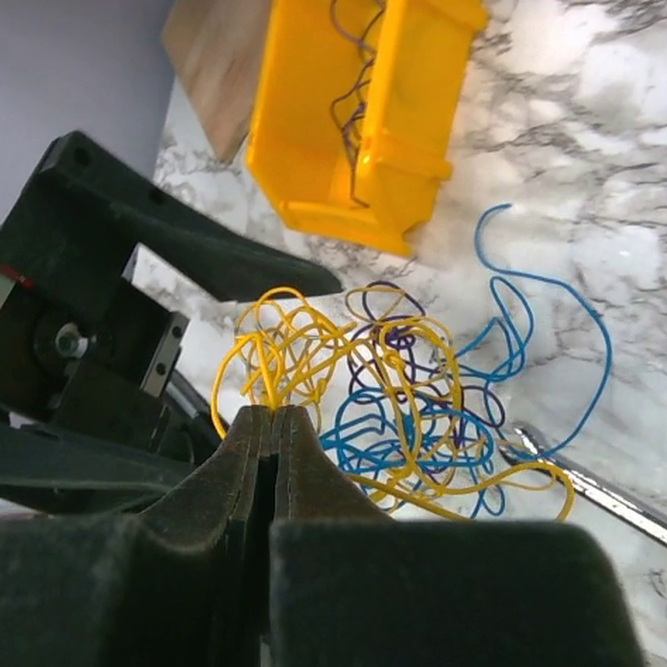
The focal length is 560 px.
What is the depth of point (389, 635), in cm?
2.9
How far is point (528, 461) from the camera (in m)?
0.31
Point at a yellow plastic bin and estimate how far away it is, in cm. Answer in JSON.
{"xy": [367, 200], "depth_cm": 31.7}
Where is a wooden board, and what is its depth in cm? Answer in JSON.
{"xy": [213, 38], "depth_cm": 54.2}
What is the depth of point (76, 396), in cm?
21.7
